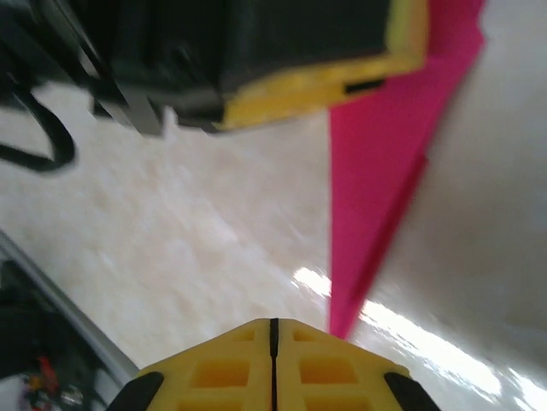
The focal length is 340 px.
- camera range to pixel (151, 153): 21.1 centimeters.
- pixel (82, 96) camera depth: 25.9 centimeters.
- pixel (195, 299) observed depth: 19.4 centimeters.
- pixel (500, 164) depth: 10.6 centimeters.
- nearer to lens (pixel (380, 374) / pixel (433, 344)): Pixel (380, 374).
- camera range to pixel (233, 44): 6.6 centimeters.
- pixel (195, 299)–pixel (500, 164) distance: 16.1 centimeters.
